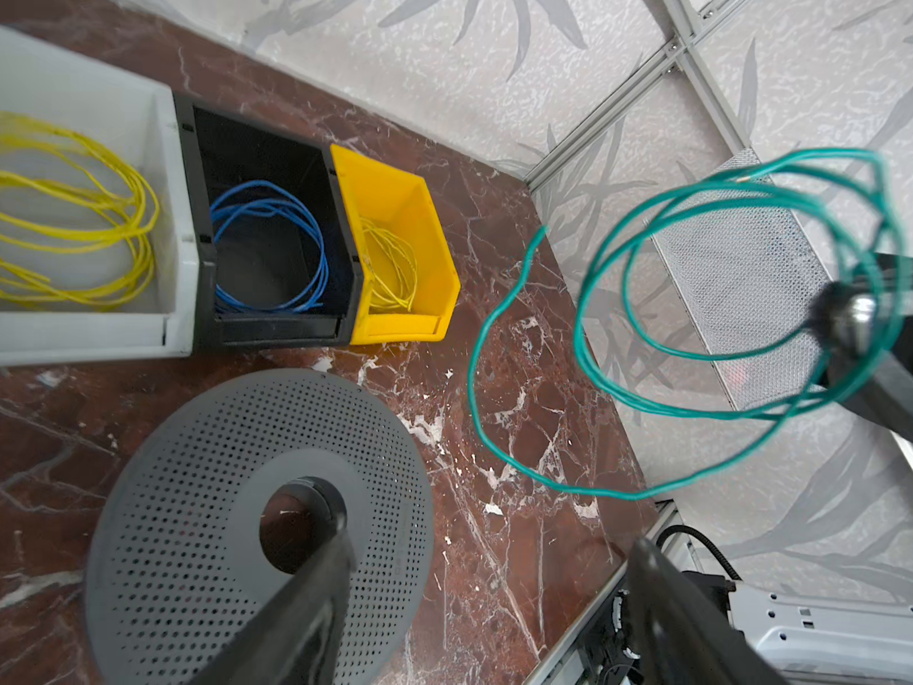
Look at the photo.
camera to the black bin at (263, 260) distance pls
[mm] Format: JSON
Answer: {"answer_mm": 366}
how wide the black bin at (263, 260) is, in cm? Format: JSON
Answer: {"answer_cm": 12.0}
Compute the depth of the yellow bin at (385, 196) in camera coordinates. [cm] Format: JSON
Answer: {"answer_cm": 45.7}
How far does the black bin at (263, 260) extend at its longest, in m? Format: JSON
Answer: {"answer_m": 0.183}
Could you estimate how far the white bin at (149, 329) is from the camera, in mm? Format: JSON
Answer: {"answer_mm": 252}
